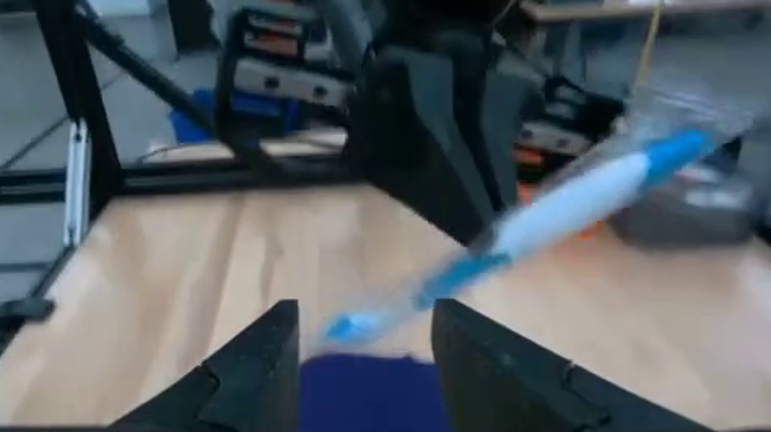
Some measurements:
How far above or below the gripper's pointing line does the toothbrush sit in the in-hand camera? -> up 1.7 centimeters
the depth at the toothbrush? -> ~13.4 centimeters
